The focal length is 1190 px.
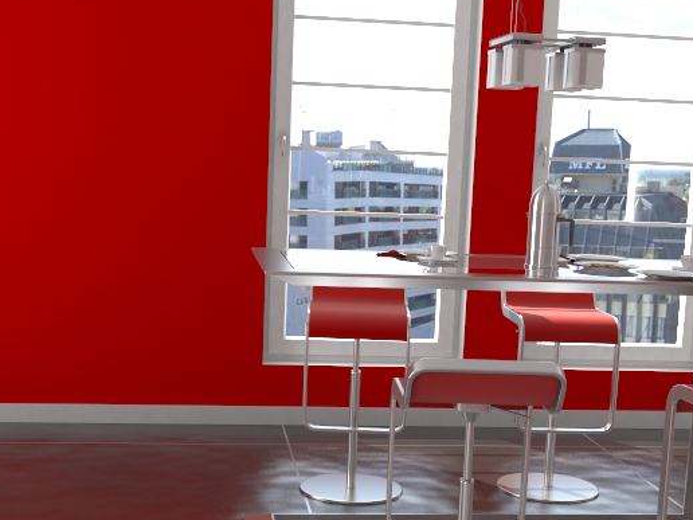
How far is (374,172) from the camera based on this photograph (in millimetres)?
5924

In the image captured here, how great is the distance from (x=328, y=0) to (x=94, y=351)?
2.02 metres

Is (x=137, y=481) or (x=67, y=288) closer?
(x=137, y=481)

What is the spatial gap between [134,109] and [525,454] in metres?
3.00

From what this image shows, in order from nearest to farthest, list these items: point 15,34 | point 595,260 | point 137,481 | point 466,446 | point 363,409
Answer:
point 466,446, point 595,260, point 137,481, point 15,34, point 363,409

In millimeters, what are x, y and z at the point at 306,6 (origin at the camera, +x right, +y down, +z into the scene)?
(-189, -1209, 5806)

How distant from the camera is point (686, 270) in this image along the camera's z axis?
389 cm

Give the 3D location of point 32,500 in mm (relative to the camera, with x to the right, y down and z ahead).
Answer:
(-1184, 907, 4448)

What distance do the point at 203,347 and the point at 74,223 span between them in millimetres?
844

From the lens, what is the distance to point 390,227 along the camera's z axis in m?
5.96

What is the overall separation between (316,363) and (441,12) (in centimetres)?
182

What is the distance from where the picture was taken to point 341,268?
143 inches

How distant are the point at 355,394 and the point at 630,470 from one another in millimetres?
1391

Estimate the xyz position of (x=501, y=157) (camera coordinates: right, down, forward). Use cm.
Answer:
(76, -50, 587)

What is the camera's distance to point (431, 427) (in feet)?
19.4

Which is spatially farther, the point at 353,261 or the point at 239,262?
the point at 239,262

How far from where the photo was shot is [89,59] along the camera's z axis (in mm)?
5583

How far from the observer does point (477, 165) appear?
19.2 ft

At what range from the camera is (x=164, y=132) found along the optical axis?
5.66 m

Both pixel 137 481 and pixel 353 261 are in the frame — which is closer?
pixel 353 261

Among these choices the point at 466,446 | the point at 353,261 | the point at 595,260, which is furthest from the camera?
the point at 595,260

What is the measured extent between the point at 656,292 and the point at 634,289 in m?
0.08

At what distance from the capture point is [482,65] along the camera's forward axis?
5815 mm
